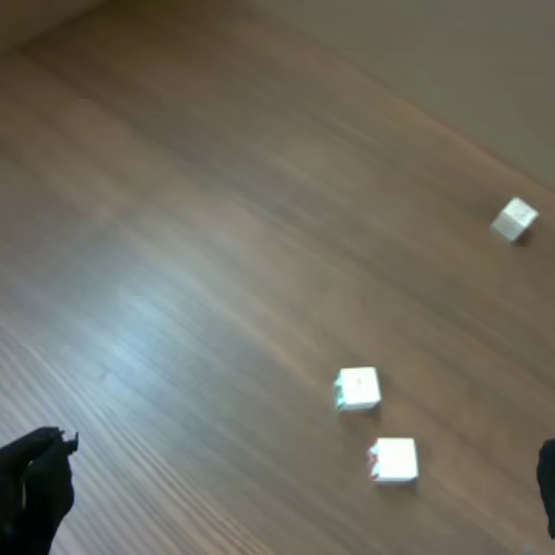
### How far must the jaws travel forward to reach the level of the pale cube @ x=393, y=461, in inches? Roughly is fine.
That'd be 9 inches.

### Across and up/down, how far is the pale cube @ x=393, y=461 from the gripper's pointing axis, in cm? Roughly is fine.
The in-plane displacement from the gripper axis to the pale cube @ x=393, y=461 amounts to 6 centimetres right and 23 centimetres down.

